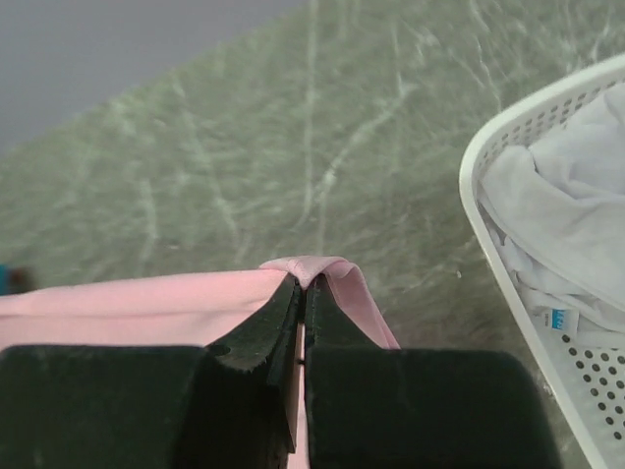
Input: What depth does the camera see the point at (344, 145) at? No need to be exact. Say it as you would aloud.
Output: forty-seven centimetres
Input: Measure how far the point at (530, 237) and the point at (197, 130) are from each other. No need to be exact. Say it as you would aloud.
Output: forty-five centimetres
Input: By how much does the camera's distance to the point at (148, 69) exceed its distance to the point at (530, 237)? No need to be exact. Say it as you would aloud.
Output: twenty-seven centimetres
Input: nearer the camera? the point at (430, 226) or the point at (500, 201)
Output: the point at (500, 201)
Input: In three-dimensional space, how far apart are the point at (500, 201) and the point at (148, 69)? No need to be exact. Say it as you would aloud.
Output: fifty-five centimetres
